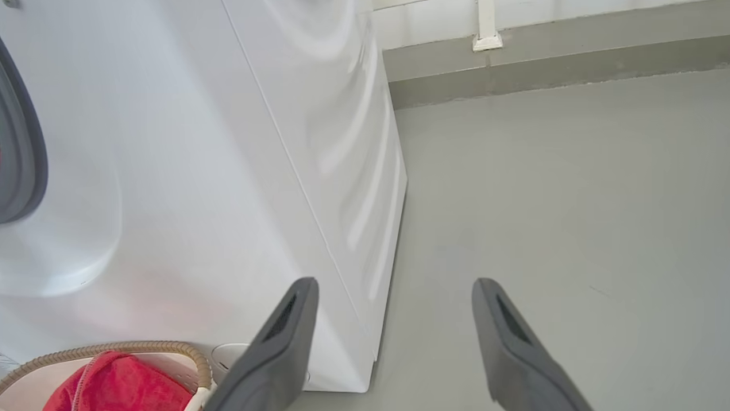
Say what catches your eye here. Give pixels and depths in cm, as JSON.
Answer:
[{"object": "washing machine", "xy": [233, 138], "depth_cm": 22.5}]

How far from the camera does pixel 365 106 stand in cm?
48.0

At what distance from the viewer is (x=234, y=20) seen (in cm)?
23.1

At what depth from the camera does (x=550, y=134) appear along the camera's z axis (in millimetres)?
741

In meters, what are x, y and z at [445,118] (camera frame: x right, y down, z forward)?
(0.179, -0.194, 0.881)

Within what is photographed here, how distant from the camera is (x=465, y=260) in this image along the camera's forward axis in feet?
1.838

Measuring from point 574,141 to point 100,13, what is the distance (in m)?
0.729

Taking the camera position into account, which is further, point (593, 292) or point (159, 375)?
point (593, 292)

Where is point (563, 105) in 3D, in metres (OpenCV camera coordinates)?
(0.412, -0.208, 0.802)

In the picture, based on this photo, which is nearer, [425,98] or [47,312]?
[47,312]

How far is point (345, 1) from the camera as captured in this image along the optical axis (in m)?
0.432

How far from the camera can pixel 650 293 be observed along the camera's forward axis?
1.465ft

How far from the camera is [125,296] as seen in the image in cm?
36.0

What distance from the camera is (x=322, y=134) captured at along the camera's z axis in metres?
0.344

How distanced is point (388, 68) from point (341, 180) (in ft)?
2.192

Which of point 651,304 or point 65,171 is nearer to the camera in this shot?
point 65,171

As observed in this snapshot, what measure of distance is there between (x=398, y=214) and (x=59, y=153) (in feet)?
1.467

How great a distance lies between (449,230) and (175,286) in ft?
1.344
